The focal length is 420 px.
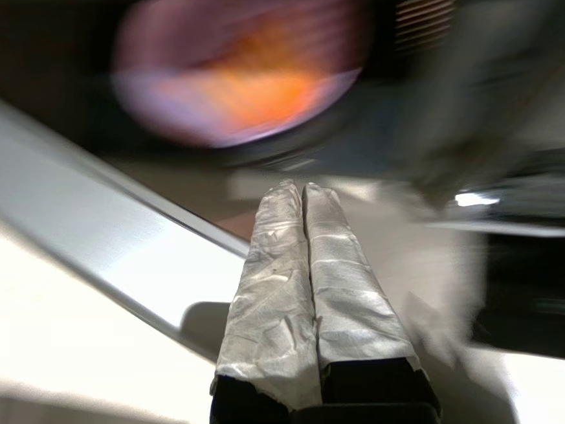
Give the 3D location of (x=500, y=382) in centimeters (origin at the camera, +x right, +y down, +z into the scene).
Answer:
(18.4, 14.4, 36.1)

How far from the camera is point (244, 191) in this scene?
418 mm

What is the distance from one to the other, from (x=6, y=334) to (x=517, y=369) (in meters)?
0.497

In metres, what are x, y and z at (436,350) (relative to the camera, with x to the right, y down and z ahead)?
(0.135, 0.122, 0.373)

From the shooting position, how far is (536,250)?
1.232 feet

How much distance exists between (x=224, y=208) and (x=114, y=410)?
0.738ft

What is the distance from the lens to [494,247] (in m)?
0.383

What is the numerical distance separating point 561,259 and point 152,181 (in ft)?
1.260

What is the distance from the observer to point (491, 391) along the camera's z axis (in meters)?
0.360

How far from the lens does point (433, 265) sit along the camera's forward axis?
15.33 inches

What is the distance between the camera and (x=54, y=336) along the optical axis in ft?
1.379

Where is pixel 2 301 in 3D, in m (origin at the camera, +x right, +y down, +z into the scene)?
(-0.306, 0.098, 0.438)

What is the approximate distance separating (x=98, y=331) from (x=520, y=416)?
1.289 ft

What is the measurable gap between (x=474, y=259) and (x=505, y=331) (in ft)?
0.213

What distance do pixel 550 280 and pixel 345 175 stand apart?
0.652 feet

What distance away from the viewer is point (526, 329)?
1.202 feet

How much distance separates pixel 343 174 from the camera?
1.353ft

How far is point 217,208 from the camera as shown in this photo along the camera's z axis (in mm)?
420
